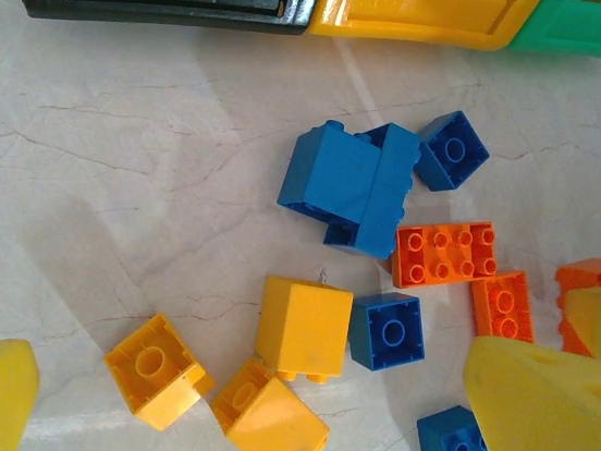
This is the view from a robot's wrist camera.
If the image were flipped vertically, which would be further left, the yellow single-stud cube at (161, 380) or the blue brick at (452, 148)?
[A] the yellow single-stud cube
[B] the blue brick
A

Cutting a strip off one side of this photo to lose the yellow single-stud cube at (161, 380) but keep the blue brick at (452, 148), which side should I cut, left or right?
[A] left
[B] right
A

